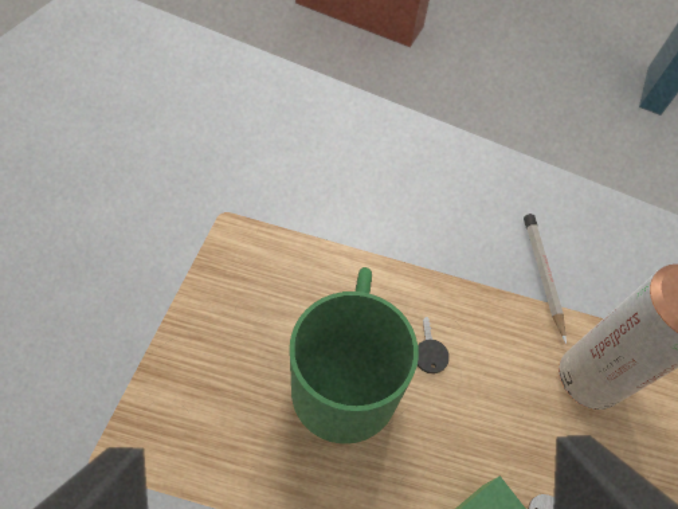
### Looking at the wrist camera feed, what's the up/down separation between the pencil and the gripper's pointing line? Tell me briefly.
Should be 0.010 m up.

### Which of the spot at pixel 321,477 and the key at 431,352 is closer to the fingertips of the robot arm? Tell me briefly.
Looks like the spot at pixel 321,477.

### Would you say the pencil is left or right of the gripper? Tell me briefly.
Right, I think.

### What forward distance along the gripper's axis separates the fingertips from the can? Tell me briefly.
Roughly 0.197 m ahead of the tips.

